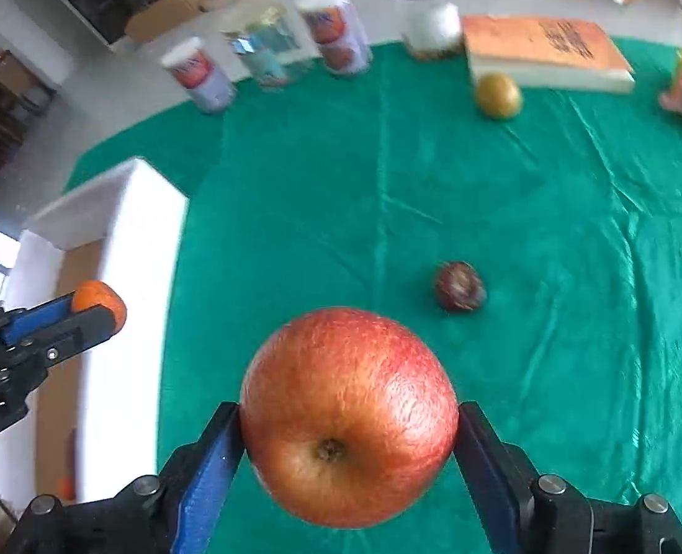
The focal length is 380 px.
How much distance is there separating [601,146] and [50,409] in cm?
80.8

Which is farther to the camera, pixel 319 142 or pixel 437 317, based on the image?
pixel 319 142

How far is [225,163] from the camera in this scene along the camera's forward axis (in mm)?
483

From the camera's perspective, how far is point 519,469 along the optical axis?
0.236ft

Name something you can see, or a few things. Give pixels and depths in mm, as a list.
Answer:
- tangerine (95,297): 171 mm
- red apple (349,411): 85 mm

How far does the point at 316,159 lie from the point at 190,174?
0.197 metres

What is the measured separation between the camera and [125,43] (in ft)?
7.902

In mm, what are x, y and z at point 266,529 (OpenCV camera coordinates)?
(-70, 229, 290)

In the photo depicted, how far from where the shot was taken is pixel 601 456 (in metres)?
0.226

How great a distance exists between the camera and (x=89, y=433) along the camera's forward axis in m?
0.277

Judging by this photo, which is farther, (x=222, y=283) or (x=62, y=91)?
(x=62, y=91)

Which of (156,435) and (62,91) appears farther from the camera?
(62,91)

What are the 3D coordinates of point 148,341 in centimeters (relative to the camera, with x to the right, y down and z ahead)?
(-20.8, 6.6, 37.1)

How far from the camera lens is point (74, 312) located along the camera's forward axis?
16.8 centimetres

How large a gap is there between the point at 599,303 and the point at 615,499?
0.166 meters

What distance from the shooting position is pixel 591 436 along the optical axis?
0.774ft

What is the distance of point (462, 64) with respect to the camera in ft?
1.389

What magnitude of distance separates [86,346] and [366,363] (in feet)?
0.480
